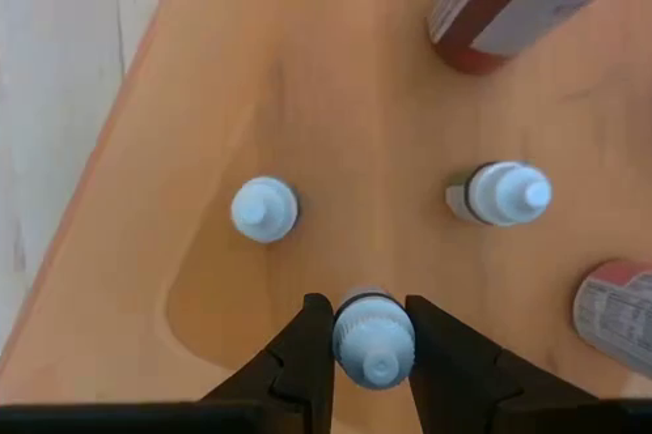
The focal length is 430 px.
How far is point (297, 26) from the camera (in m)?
0.14
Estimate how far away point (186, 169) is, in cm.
15.0
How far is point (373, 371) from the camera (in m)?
0.08
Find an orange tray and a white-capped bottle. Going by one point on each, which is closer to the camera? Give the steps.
Orange tray: at (104, 262), depth ~ 15.3 cm
White-capped bottle: at (373, 336), depth ~ 8.5 cm
Depths: 8.5 < 15.3
Closer to the camera: white-capped bottle
